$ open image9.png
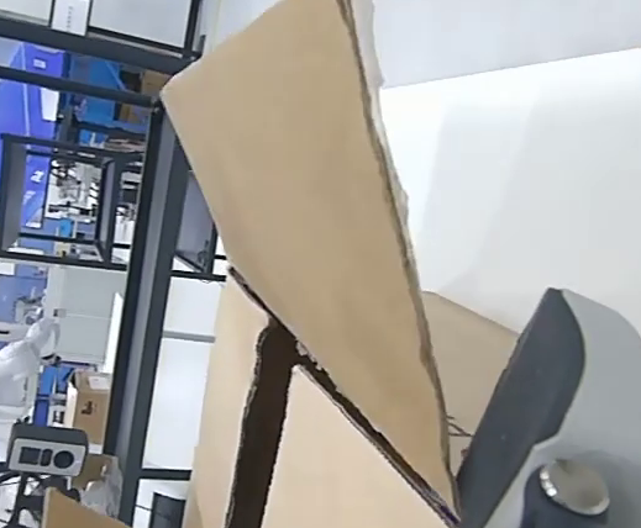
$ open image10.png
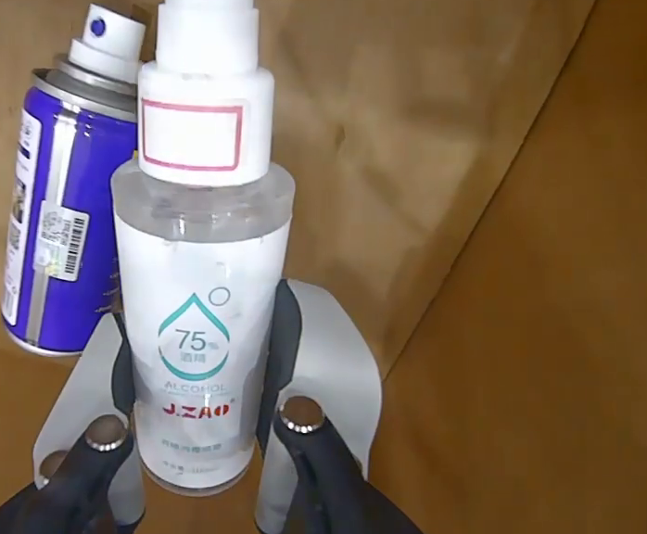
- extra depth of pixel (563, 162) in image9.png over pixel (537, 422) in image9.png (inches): 11.4
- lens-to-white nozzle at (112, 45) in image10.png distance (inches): 5.1
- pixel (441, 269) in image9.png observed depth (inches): 18.7
